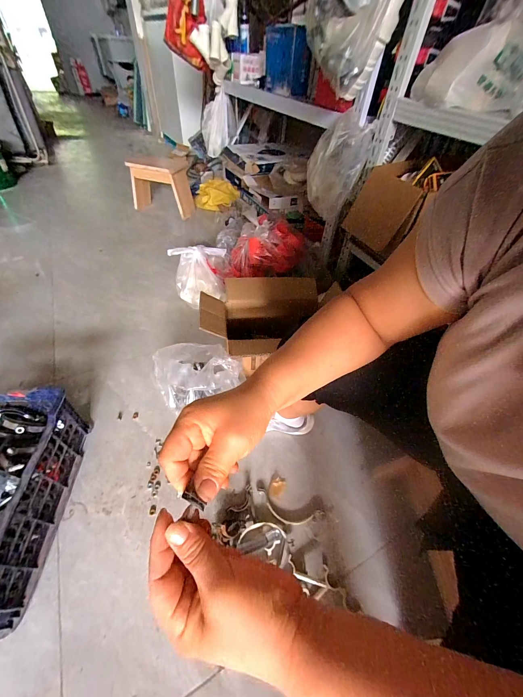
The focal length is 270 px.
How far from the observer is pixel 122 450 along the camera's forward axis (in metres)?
0.72

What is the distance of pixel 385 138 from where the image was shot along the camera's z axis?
0.87 m

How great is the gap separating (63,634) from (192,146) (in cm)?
295.6

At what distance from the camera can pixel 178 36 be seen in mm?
1347

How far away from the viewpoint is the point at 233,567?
18.6 cm

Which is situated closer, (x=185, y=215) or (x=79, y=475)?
(x=79, y=475)

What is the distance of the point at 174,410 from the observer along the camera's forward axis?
78.9 centimetres

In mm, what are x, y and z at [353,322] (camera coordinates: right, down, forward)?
(108, -31, 316)

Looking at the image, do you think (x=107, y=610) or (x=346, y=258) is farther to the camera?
(x=346, y=258)

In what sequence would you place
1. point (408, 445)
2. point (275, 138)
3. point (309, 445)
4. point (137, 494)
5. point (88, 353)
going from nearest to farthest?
1. point (408, 445)
2. point (137, 494)
3. point (309, 445)
4. point (88, 353)
5. point (275, 138)

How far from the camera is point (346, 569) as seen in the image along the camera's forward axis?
572 mm

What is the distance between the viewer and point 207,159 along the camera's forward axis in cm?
227.7

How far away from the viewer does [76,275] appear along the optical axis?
4.131 feet

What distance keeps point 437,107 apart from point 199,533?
106.1 centimetres

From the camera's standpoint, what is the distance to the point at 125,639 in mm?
501

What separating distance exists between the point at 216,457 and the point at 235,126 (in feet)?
7.43

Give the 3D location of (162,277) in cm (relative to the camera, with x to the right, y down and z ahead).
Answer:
(-45.8, -32.9, 124.7)

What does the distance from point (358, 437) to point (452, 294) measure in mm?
631

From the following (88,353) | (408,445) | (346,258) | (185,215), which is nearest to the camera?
(408,445)

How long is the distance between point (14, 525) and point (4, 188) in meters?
2.29

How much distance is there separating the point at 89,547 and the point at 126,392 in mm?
387

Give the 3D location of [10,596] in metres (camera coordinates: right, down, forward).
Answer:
(-0.465, 0.460, 0.497)

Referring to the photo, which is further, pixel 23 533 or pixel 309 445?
pixel 309 445
